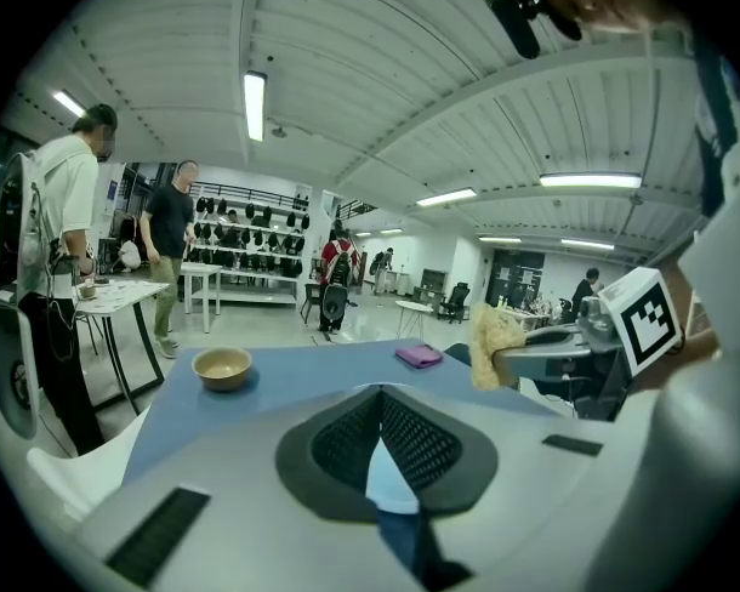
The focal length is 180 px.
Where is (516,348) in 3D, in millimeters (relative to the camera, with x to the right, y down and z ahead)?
(162, 59, 166)

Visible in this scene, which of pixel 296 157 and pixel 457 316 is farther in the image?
pixel 457 316

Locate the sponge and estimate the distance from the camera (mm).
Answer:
(491, 346), 184 mm

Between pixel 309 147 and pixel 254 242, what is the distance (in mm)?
1771

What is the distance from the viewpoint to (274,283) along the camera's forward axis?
371.4cm

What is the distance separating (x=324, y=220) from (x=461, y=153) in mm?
4030

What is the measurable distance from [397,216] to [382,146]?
282.8 cm

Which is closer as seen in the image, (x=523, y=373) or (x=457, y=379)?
(x=523, y=373)

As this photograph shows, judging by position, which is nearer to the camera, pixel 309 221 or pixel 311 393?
pixel 311 393

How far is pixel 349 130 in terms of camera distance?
75.57 inches

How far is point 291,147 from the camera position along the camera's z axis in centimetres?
236.7

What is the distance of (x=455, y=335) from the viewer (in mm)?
3324

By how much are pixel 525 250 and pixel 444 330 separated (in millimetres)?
3399

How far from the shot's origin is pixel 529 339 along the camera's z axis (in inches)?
7.01

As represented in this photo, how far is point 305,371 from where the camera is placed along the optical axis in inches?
16.00

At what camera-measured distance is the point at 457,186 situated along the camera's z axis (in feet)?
9.036

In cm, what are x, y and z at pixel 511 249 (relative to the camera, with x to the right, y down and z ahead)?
(399.5, -133.3, 432.5)

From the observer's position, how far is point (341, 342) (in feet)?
7.442
